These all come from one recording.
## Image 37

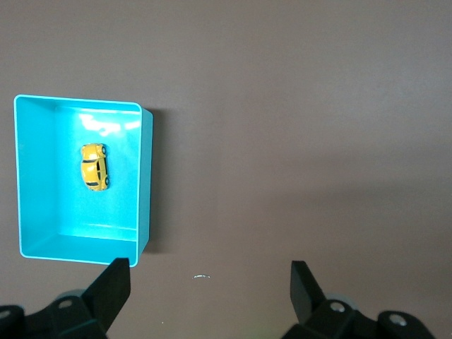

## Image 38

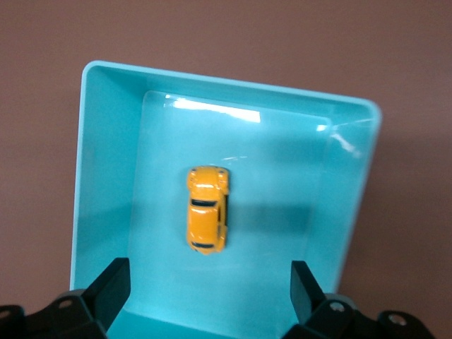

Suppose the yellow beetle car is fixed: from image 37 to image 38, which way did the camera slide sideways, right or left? left
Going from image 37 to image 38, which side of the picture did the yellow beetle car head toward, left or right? right
